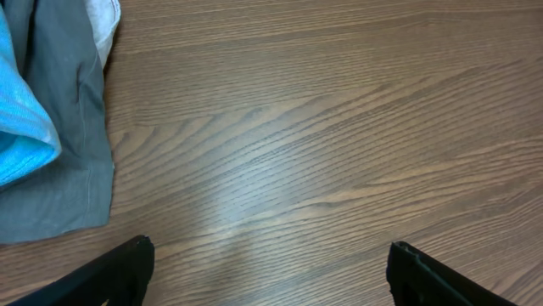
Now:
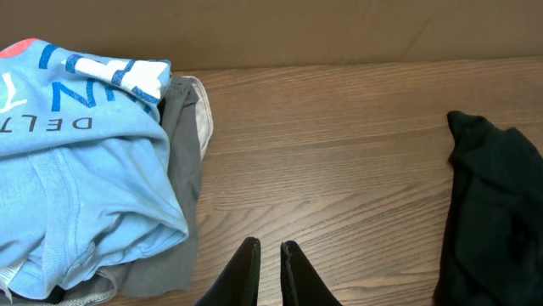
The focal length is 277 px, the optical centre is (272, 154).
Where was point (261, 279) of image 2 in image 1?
[205, 204]
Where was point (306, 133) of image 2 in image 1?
[255, 23]
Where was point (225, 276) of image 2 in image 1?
on the gripper
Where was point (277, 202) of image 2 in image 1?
[220, 112]
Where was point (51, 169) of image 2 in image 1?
out of view
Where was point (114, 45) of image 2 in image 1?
out of view
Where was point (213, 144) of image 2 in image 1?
[127, 39]
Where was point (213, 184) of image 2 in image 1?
[131, 93]
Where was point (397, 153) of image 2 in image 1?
[368, 47]
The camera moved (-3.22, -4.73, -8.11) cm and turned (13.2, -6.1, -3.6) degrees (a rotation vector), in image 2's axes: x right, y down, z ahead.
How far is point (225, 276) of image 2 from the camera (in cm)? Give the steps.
Same point in image 1: it moves with the camera, so can't triangulate
Depth ≈ 6.6 cm
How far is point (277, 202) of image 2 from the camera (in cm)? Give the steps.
Same point in image 1: (220, 112)
Lens distortion: small
Corrected for the turn = (220, 112) rotated by (-13.2, 6.1, 3.6) degrees = (251, 174)
Disparity in y = 174 - 202 = -28 px
Pixels from centre = 174 - 154 = 20 px
Depth = (focal length · move down - pixels from centre · move ahead) / disparity = (277 · (-4.73) - 20 · (-8.11)) / (-28) = (-1310.21 - (-162.2)) / (-28) = -1148.01 / (-28) = 41.0 cm
